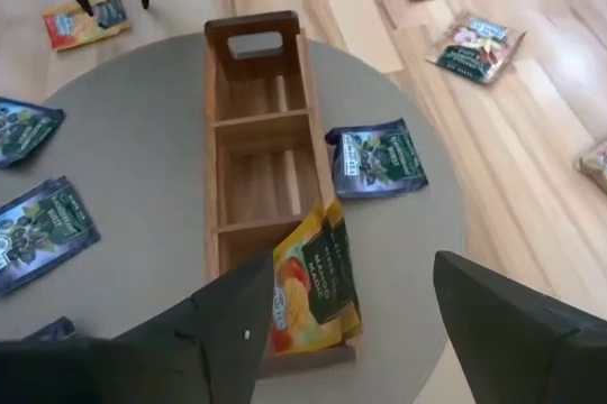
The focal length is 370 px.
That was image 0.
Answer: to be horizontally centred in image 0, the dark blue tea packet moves right.
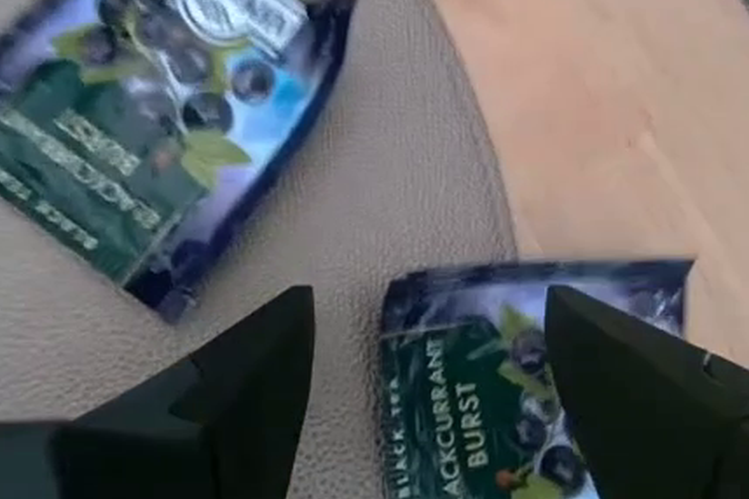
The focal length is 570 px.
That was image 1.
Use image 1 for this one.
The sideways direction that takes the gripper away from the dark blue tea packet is right.
